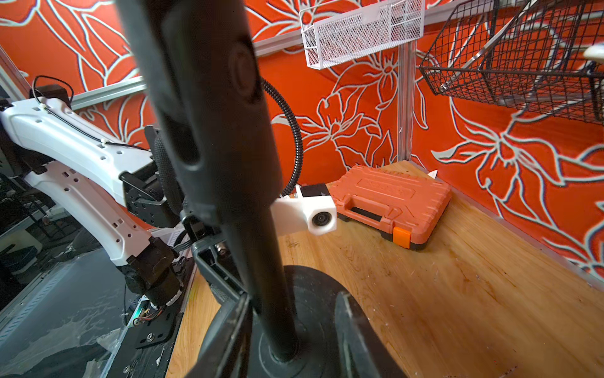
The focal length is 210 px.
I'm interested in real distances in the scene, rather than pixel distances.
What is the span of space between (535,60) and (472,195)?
0.30m

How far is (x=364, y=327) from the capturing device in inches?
2.79

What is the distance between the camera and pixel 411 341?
12.85 inches

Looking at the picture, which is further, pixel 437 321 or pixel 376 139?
pixel 376 139

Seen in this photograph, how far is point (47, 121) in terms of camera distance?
281mm

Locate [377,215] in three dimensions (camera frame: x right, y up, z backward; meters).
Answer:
(0.198, -0.071, -0.514)

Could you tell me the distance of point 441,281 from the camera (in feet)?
1.27

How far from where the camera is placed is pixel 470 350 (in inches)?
11.87

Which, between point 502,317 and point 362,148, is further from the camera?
point 362,148

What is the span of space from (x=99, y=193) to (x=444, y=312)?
2.015 ft

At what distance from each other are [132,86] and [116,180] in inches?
16.92

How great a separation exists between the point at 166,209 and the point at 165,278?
28.0 centimetres

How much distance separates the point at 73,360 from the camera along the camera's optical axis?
42.7 cm

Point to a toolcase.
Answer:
(388, 202)

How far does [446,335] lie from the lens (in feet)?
1.06

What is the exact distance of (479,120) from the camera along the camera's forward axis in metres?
0.49

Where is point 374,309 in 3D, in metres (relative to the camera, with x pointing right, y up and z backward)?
(0.140, -0.208, -0.376)
